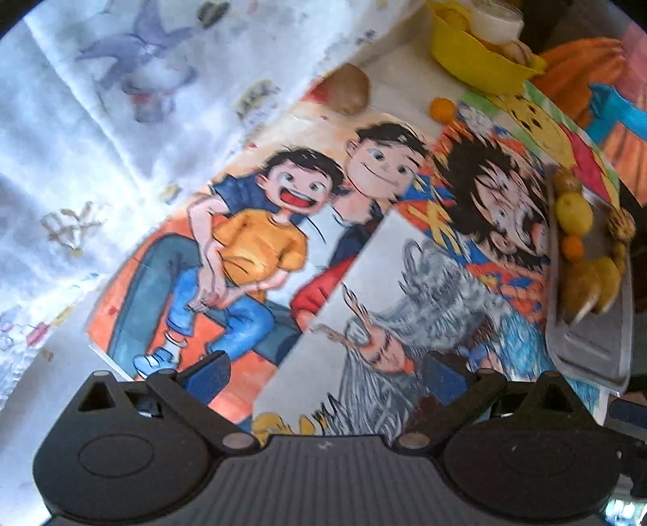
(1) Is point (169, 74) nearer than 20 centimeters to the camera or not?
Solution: yes
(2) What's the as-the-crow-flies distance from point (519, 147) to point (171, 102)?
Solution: ~437 millimeters
